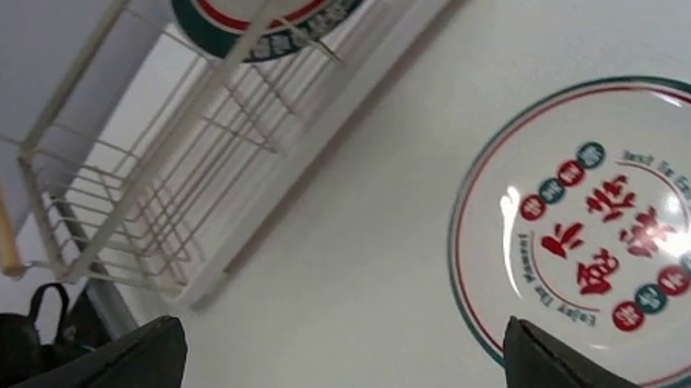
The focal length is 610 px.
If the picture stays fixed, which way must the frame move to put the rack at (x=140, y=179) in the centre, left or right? left
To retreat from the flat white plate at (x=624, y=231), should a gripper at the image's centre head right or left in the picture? left
